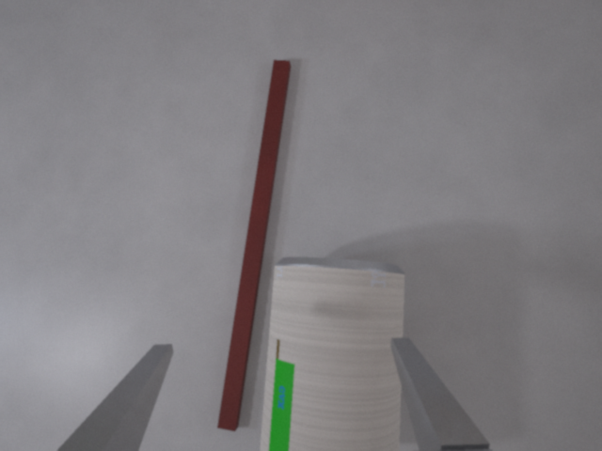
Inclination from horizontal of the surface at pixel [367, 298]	25 degrees
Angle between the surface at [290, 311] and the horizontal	37 degrees
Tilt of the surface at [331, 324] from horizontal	1 degree
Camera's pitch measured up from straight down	11 degrees
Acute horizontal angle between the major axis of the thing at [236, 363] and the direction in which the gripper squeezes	81 degrees
